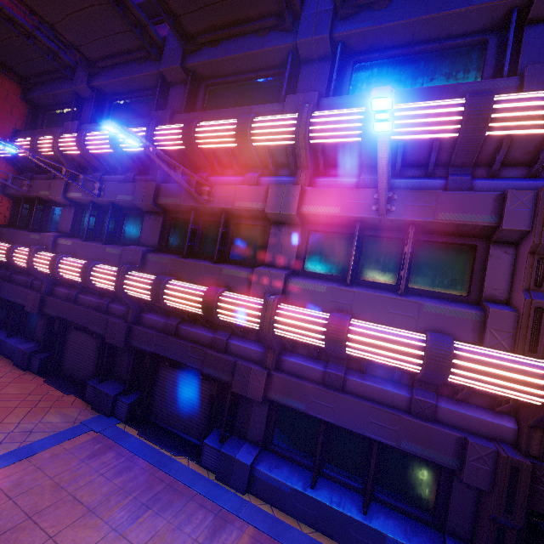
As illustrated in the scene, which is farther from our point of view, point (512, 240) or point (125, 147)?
point (125, 147)

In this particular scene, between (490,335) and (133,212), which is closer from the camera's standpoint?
(490,335)

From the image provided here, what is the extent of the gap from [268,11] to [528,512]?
12.8 meters

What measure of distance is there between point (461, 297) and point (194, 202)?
737 centimetres

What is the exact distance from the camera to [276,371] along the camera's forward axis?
687 cm

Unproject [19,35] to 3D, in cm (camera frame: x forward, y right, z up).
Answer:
(985, -913, 857)

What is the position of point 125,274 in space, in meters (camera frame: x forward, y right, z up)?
(8.35, -4.50, -0.07)

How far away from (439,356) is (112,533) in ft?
22.7

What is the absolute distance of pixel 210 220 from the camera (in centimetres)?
873

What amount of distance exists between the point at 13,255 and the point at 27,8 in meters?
8.67

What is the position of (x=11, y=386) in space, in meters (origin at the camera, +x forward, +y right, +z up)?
(9.42, -9.02, -3.96)

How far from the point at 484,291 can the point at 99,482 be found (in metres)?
9.39

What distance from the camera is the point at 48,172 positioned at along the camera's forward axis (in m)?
12.3

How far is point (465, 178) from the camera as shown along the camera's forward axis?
18.7ft

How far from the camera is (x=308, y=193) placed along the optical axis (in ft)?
22.5

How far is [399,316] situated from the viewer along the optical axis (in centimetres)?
576

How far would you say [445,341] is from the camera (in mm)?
4922

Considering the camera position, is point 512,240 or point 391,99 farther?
point 512,240

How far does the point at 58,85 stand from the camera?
12.1 metres

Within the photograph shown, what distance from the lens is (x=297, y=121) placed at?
649 centimetres

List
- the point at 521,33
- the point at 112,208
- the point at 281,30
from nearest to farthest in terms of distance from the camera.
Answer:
1. the point at 521,33
2. the point at 281,30
3. the point at 112,208

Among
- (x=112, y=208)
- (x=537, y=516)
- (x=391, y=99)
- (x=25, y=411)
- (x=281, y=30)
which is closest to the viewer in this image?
(x=391, y=99)

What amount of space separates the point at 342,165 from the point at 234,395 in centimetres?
686
